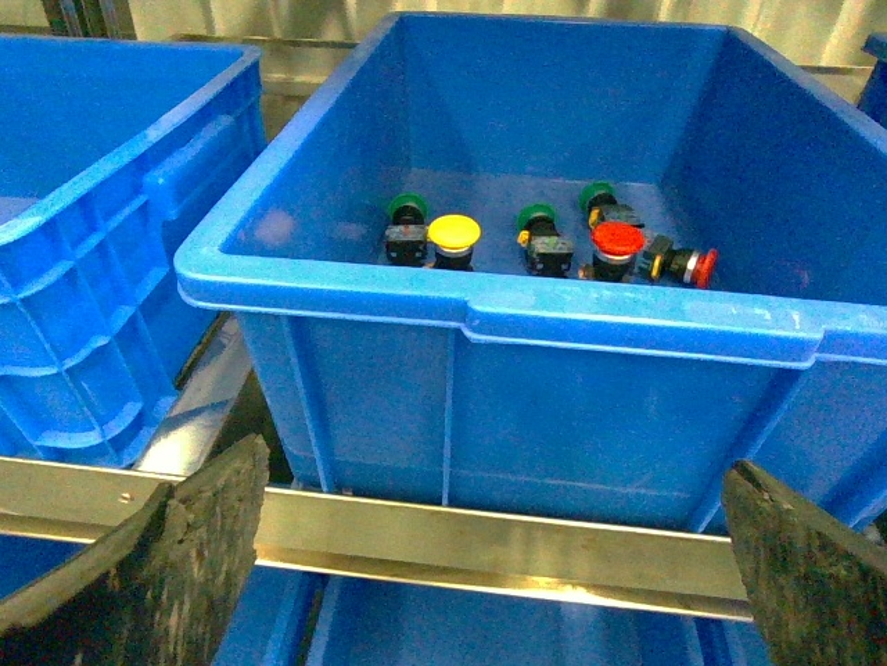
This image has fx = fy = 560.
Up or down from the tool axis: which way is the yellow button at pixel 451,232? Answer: down
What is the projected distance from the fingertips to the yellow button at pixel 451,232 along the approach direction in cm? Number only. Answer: 34.8
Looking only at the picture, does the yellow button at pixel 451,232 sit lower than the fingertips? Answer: no
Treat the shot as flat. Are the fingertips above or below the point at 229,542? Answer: above
